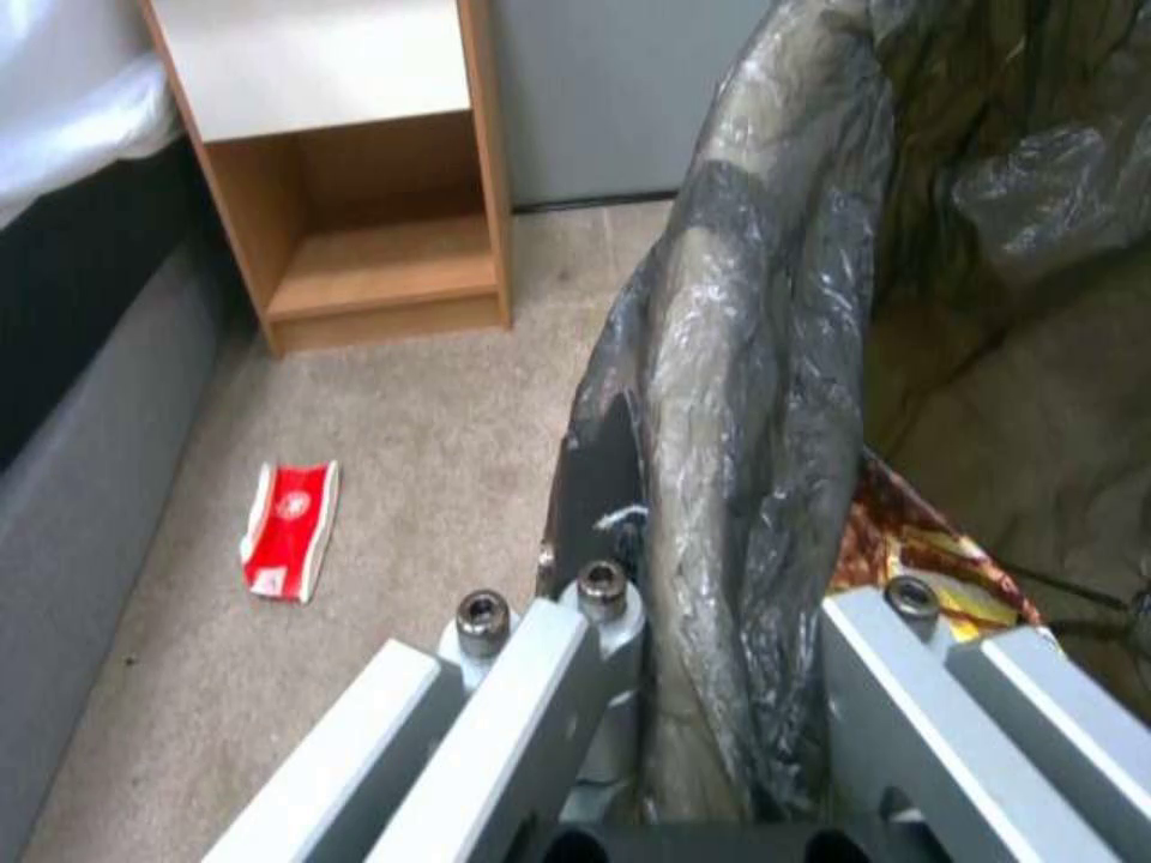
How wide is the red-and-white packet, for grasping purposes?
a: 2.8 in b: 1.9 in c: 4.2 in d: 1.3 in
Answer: c
